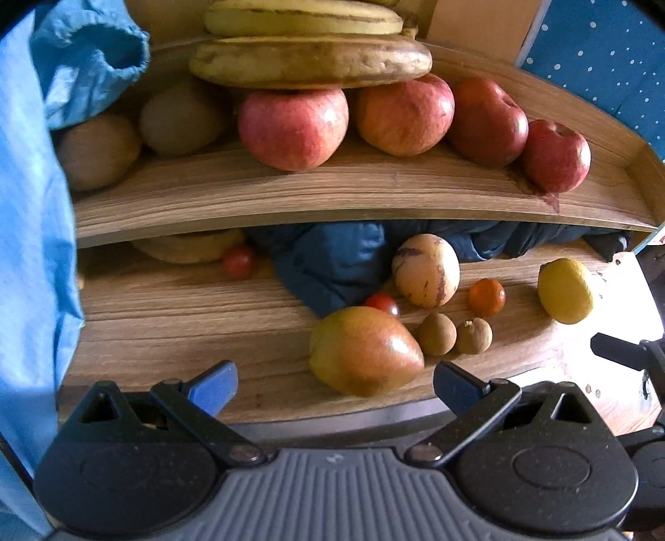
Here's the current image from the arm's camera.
Question: Hey, could you tell me where the lemon sits relative to the gripper camera? Give me x, y, z in cm, with the axes defined as x right, y down, z forward.
Answer: (19.2, 0.1, 20.4)

Question: The camera defines the axes x right, y down, z forward. What's the position of the red-green mango relative to it in cm?
Answer: (1.6, 3.2, 15.9)

